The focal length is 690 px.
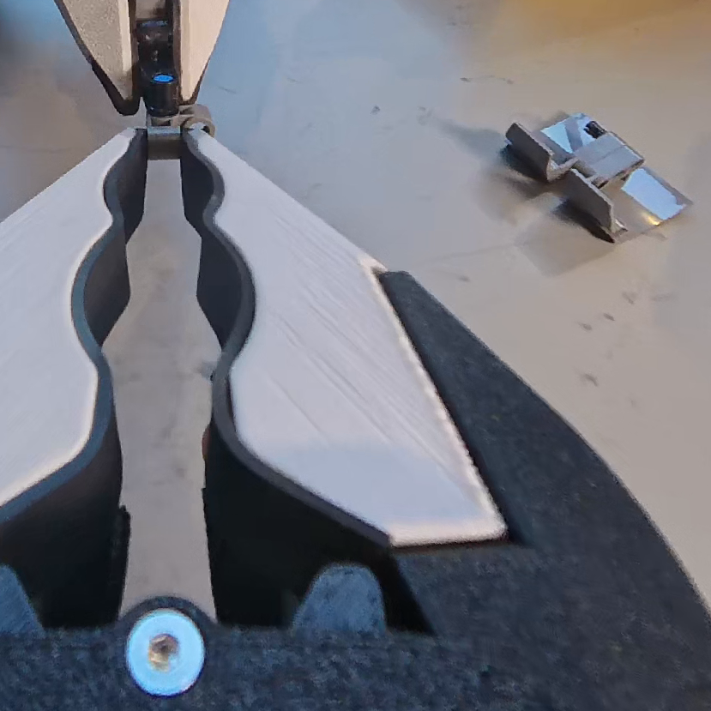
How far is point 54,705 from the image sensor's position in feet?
0.168

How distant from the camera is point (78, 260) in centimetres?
9.0

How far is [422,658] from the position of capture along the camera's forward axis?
60mm

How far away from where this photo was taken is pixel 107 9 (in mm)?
136

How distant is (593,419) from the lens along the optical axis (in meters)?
0.239

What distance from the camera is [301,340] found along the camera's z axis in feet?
0.287

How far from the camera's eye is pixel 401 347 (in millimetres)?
90

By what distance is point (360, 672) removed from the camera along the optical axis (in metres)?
0.058
